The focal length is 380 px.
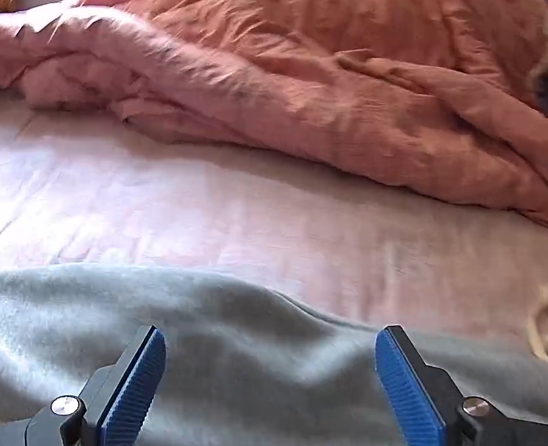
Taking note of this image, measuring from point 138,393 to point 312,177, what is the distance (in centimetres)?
36.1

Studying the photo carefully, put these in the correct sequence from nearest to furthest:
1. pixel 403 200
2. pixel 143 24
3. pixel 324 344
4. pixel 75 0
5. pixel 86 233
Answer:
1. pixel 324 344
2. pixel 86 233
3. pixel 403 200
4. pixel 143 24
5. pixel 75 0

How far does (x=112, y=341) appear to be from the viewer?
0.638ft

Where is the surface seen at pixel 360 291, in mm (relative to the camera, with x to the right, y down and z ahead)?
(72, 57, 302)

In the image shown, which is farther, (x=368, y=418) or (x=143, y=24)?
(x=143, y=24)

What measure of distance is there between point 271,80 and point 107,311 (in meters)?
0.328

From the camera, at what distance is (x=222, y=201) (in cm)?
38.2

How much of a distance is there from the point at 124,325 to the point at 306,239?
193 millimetres

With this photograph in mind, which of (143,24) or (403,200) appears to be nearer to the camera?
(403,200)

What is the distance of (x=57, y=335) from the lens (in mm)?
205

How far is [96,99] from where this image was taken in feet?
1.700

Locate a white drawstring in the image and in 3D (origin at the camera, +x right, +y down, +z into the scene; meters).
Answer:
[536,336], at (0.234, 0.099, 0.262)

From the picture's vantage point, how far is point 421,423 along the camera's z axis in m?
0.073

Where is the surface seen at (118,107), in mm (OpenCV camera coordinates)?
(-230, -172, 505)

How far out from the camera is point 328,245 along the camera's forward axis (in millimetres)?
343

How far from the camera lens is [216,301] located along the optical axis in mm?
188

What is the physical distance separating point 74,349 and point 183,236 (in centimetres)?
16.0

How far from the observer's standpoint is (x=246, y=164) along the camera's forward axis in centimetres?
43.8

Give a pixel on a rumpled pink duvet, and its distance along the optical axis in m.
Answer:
(302, 84), 0.440 m
